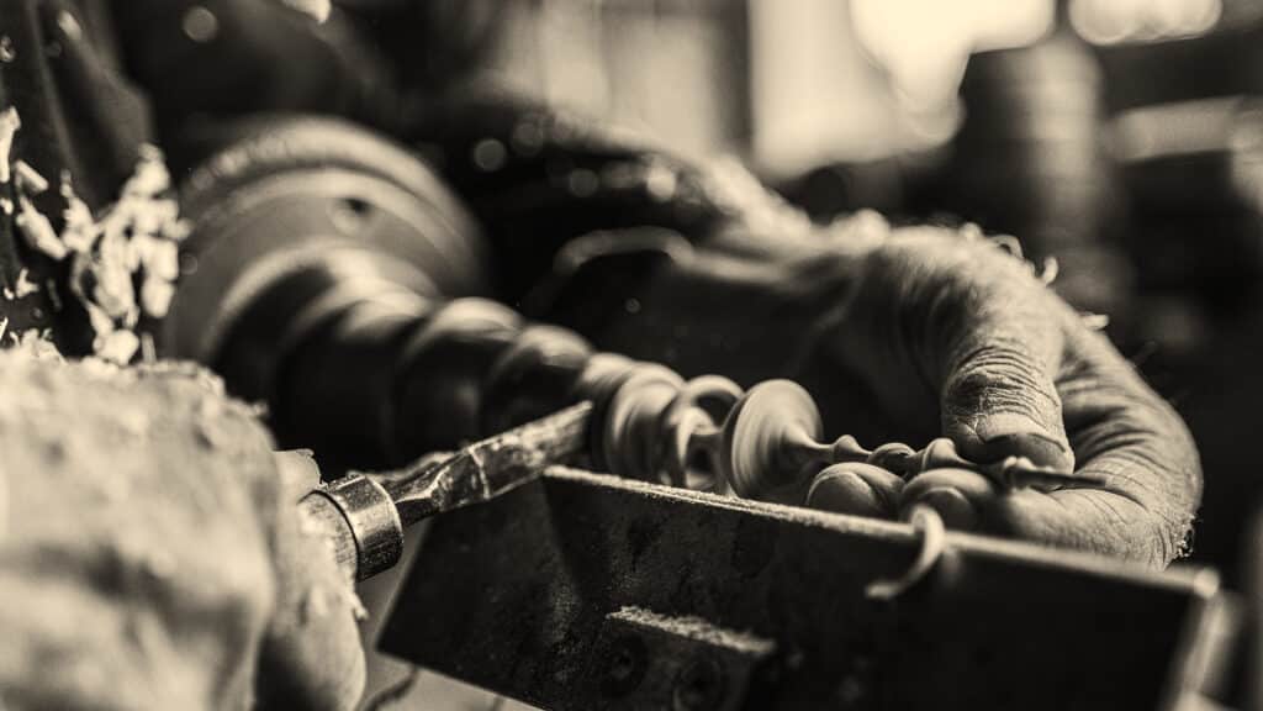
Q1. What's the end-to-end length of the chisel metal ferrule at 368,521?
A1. ~25 millimeters

